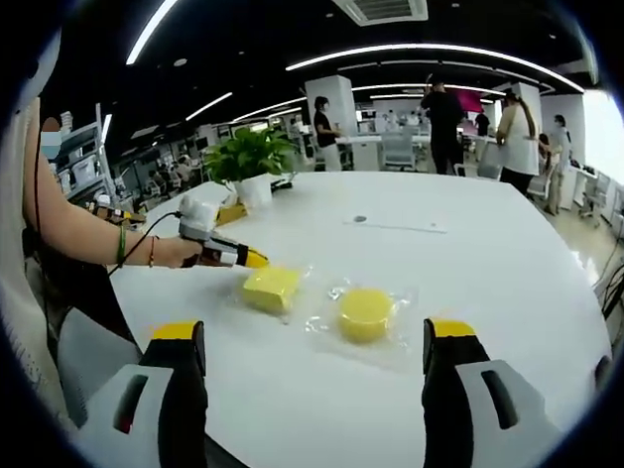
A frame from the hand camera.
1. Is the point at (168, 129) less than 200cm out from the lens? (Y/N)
N
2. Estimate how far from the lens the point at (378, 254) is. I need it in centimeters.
Around 43.0cm.
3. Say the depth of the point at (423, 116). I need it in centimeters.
Depth: 449.6cm.
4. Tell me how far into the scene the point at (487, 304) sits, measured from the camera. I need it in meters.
Depth: 0.240m.
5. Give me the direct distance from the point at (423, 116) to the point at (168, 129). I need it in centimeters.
That's roughly 705.2cm.
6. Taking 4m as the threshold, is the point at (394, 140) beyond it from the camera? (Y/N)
N
